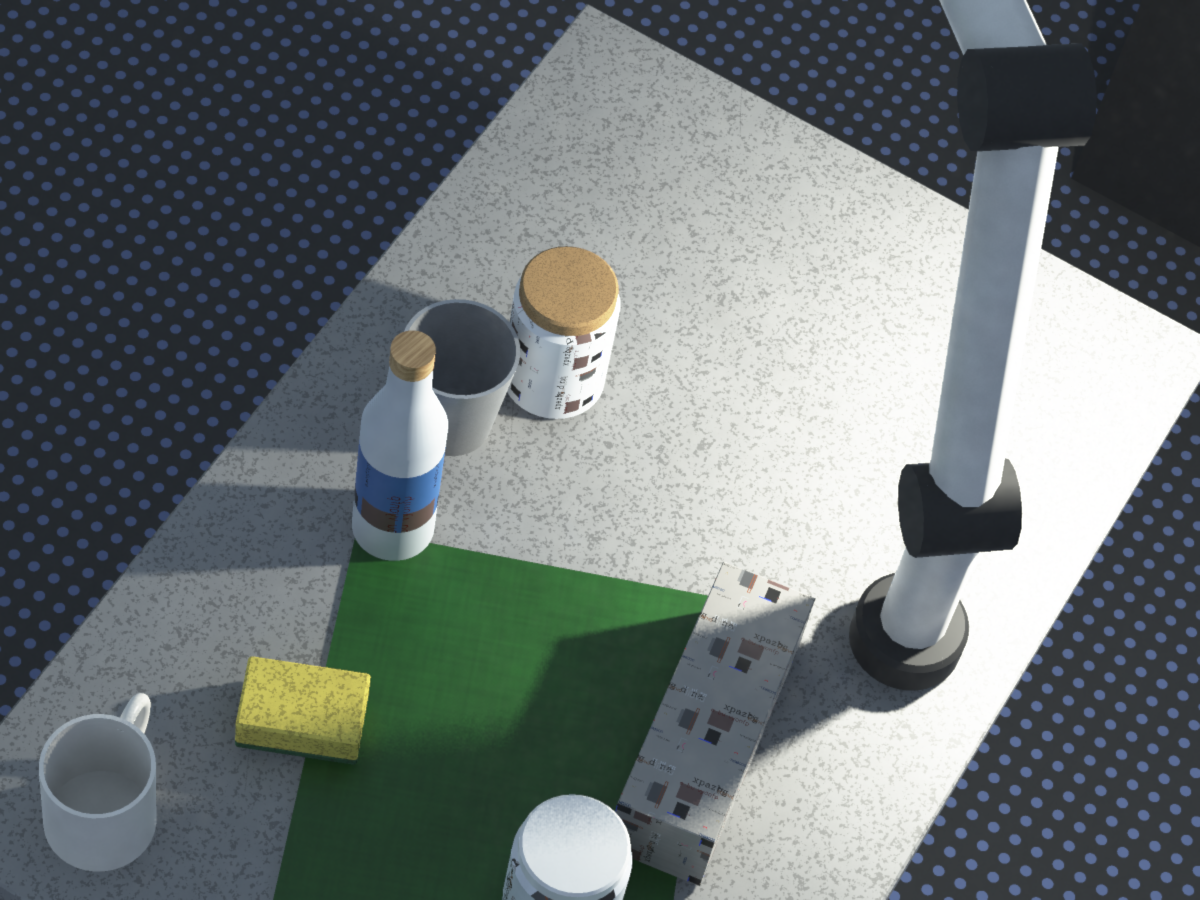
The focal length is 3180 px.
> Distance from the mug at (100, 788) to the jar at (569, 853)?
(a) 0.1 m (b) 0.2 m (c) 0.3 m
(c)
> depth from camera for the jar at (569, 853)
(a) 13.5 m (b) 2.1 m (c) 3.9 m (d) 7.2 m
(b)
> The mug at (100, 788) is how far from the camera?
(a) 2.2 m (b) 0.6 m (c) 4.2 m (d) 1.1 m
(a)
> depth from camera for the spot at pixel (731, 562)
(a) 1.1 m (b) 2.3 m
(b)
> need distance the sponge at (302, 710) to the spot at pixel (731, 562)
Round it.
0.3 m
